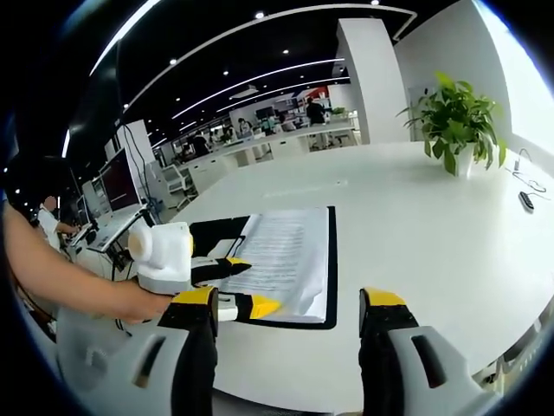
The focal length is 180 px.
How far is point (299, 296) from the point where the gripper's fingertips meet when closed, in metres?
0.128

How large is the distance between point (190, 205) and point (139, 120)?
4.718 meters

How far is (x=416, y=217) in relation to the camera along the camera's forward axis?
0.327 m

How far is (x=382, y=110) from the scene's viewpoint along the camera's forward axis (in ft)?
6.923

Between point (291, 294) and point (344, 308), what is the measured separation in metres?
0.079

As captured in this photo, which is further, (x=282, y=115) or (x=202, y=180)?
(x=282, y=115)

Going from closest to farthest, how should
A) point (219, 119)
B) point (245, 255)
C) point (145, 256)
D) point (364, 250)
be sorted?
point (145, 256) → point (364, 250) → point (245, 255) → point (219, 119)

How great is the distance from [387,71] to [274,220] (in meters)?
2.890

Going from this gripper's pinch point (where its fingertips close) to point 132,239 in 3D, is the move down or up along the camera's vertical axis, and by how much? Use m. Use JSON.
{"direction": "up", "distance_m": 0.035}

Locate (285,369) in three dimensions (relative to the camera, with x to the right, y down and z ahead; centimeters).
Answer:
(0.1, 18.7, 15.7)

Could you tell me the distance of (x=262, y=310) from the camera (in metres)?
0.205

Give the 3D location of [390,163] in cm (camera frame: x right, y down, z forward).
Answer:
(43.8, -20.0, 64.3)

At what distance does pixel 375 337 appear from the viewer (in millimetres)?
83

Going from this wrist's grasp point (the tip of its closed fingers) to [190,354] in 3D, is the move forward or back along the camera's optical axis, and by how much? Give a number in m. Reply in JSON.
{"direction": "back", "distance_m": 0.060}

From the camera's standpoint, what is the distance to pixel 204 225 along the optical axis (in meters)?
0.561

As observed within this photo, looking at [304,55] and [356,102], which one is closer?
[356,102]

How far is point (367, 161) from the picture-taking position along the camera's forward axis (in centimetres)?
71.9

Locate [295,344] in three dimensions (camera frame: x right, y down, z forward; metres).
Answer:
(0.014, 0.167, 0.187)

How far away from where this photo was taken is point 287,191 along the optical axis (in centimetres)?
63.0

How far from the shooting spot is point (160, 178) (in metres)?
2.954

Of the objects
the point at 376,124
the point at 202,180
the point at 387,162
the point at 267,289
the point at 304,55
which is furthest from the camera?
the point at 304,55

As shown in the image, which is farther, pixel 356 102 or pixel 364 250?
pixel 356 102

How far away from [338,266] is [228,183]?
81.6cm

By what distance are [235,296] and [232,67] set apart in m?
4.855

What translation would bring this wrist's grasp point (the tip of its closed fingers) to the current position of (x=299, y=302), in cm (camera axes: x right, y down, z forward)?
(1.6, 6.3, 10.4)

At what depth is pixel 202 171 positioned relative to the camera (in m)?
2.679

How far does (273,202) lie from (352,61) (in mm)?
2716
